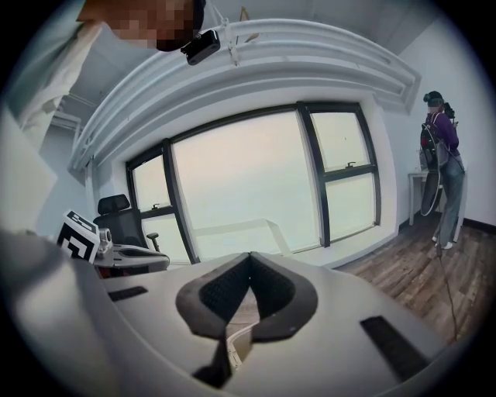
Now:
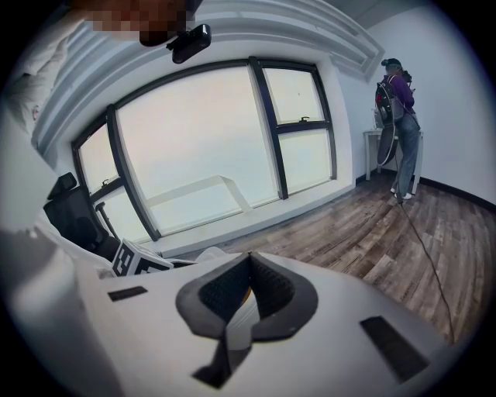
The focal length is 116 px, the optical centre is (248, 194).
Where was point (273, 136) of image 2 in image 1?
[319, 181]
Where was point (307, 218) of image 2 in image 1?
[346, 270]
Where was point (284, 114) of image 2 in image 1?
[330, 160]
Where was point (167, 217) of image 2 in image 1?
[211, 248]
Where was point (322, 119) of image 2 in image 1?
[368, 162]
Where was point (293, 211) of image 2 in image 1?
[333, 262]
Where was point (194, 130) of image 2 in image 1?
[245, 175]
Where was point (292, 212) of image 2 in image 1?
[332, 263]
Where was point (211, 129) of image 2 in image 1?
[261, 175]
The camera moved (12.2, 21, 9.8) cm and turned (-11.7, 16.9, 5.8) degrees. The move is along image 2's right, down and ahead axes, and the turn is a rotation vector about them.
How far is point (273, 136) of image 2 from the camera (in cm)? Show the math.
Same point in image 1: (319, 181)
Lens distortion: too large to triangulate
Estimated depth: about 114.6 cm
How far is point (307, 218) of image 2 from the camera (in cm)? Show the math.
Same point in image 1: (346, 270)
Lens distortion: too large to triangulate
Estimated depth: about 107.4 cm
